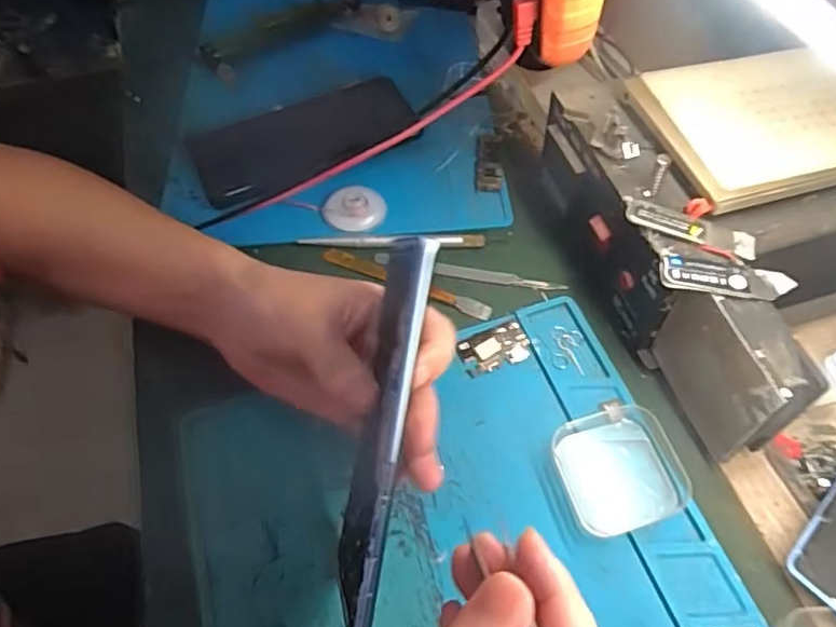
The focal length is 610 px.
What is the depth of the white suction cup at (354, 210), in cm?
44.2
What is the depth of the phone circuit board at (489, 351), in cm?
38.3
